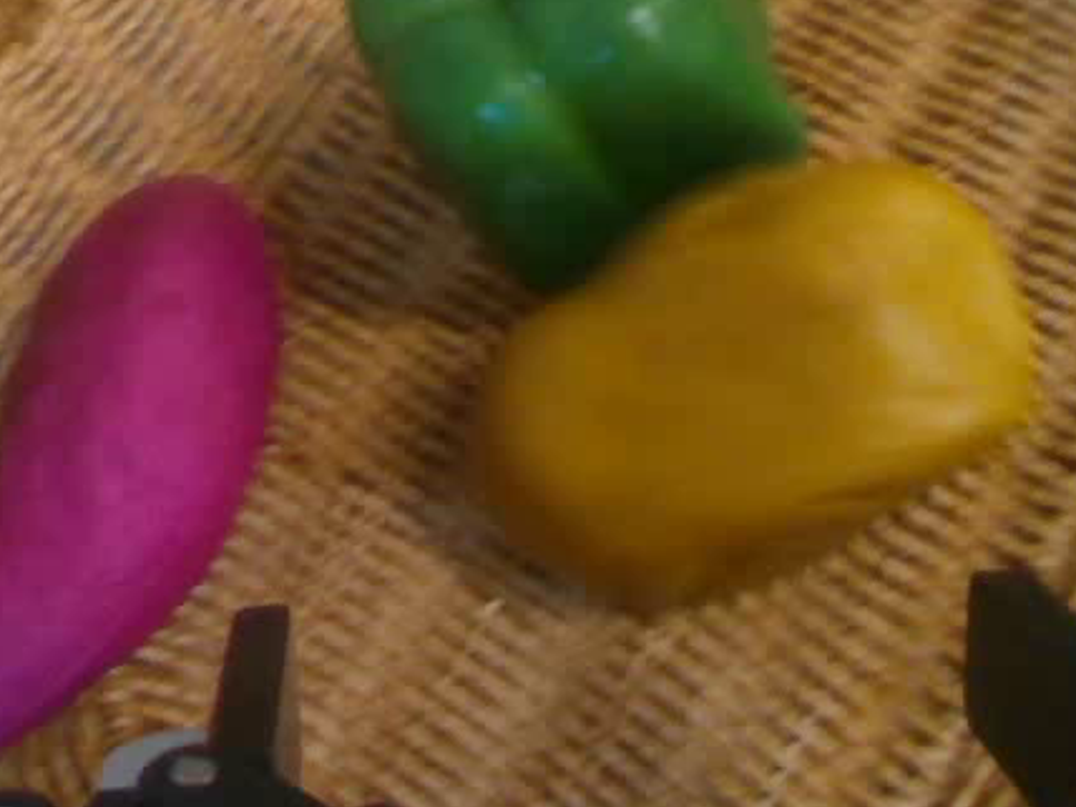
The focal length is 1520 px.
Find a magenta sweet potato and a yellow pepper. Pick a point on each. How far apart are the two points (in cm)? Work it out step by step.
Magenta sweet potato: pixel (106, 463), depth ≈ 25.0 cm
Yellow pepper: pixel (760, 373), depth ≈ 23.2 cm
Gap in the image plane ≈ 10.3 cm
Depth gap = 25.0 − 23.2 = 1.8 cm
Distance = √(gap in the image plane² + depth gap²) = √(10.3² + 1.8²) = 10.5 cm
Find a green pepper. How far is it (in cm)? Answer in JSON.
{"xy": [569, 21], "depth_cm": 23.3}
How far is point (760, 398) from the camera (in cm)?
23.2
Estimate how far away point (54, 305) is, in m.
0.271
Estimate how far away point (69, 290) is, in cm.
26.9
